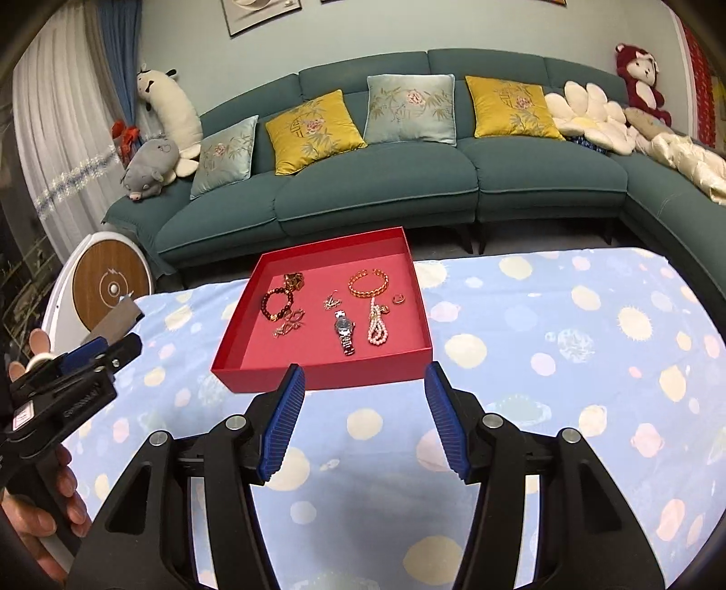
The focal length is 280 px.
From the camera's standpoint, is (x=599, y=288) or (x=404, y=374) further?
(x=599, y=288)

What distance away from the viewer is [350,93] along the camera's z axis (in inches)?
45.97

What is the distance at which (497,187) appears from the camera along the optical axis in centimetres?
77.8

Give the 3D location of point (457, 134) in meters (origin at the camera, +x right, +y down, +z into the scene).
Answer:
(0.425, -0.724, 1.061)

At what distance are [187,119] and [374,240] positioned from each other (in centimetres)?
179.3

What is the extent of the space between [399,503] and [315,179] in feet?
3.234

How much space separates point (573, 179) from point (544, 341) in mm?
817

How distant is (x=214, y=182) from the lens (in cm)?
120.0

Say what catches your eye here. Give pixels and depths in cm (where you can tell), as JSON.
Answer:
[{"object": "gold bangle", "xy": [369, 284]}, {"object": "watch", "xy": [345, 334], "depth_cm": 33.0}, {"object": "dark bead bracelet", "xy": [275, 305]}, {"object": "small ring", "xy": [398, 298]}, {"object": "pearl strand", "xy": [378, 328]}]

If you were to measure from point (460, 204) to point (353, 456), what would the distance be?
83.6cm

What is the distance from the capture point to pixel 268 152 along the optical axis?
123.9 centimetres

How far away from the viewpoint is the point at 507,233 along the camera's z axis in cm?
110.0

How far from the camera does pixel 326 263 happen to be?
460 mm

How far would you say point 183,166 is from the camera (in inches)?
47.77

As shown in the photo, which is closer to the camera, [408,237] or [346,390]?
[346,390]

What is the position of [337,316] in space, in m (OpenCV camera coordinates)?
(-0.033, 0.029, 0.362)

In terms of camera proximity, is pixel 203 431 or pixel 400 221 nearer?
pixel 203 431

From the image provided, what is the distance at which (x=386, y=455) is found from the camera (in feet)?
0.722
